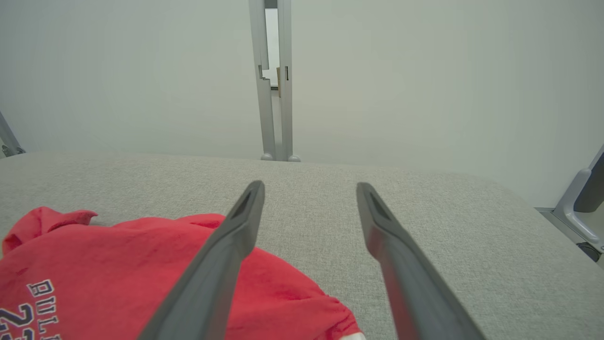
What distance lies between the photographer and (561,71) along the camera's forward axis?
1.840 feet

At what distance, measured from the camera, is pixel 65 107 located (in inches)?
28.93

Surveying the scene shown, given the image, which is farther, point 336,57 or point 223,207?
point 336,57

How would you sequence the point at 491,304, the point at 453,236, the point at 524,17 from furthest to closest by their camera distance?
the point at 524,17, the point at 453,236, the point at 491,304

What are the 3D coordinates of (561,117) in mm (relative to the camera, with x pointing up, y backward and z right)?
(143, -614, 724)

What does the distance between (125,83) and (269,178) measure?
62.8 cm

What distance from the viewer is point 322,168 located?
1.356ft

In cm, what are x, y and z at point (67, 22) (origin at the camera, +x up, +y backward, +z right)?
(41.1, -61.0, -65.5)

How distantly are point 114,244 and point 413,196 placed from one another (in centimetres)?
34.9

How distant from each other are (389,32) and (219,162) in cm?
50.5

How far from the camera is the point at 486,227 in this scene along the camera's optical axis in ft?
0.937

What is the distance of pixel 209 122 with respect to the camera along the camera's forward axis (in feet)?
2.356

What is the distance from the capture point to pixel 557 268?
0.233 meters

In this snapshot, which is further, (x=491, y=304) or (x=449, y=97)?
(x=449, y=97)

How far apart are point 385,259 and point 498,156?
32.74 inches

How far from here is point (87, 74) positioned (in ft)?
2.222

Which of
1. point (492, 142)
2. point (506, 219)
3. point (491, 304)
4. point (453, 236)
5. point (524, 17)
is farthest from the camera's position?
point (492, 142)

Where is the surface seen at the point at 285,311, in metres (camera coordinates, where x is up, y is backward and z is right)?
(-0.087, -0.141, -0.010)

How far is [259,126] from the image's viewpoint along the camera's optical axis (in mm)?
714

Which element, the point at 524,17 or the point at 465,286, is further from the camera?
the point at 524,17

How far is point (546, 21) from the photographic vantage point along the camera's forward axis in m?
0.515

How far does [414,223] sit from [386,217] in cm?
23.3

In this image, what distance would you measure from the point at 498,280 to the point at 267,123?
62.2 cm
